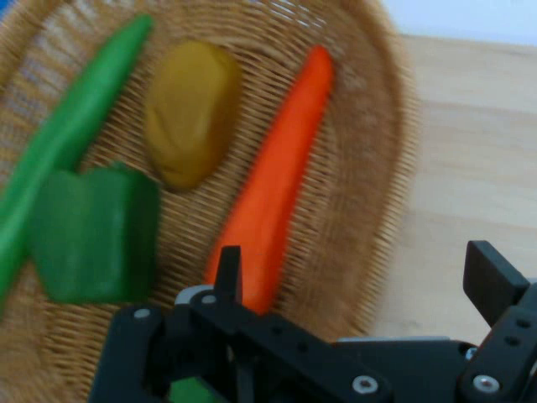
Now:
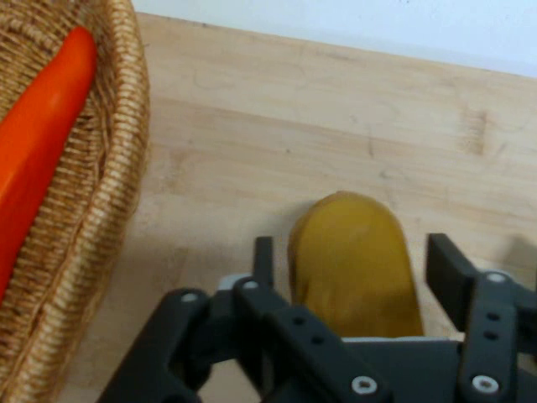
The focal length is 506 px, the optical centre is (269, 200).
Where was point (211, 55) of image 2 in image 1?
[410, 59]
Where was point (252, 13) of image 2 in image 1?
[436, 23]
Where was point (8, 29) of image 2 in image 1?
[250, 49]
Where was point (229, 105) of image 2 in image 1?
[429, 96]
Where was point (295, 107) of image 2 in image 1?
[483, 94]
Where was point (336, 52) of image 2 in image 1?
[513, 50]
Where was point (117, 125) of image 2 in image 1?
[404, 116]
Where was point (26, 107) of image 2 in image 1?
[293, 109]
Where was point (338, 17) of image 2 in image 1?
[509, 21]
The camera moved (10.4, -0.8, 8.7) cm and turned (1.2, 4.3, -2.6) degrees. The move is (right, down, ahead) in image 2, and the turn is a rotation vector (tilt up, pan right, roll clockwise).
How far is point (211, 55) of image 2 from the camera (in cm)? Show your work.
Match in image 1: (410, 59)
Lens distortion: small
With the camera's turn undone = (410, 59) rotated by (-1.2, -4.3, 2.6) degrees = (375, 78)
Parallax in x = 375 − 211 = 164 px
Pixels from centre = 375 − 269 = 106 px
Depth = (focal length × move right − pixels from centre × move ahead) / parallax = (506 × 10.4 − 106 × 8.7) / 164 = (5262.4 − 922.2) / 164 = 4340.2 / 164 = 26.5 cm
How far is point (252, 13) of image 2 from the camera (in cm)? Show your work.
Match in image 1: (436, 23)
Lens distortion: small
With the camera's turn undone = (436, 23) rotated by (-1.2, -4.3, 2.6) degrees = (401, 45)
Parallax in x = 401 − 252 = 149 px
Pixels from centre = 401 − 269 = 132 px
Depth = (focal length × move right − pixels from centre × move ahead) / parallax = (506 × 10.4 − 132 × 8.7) / 149 = (5262.4 − 1148.4) / 149 = 4114 / 149 = 27.6 cm
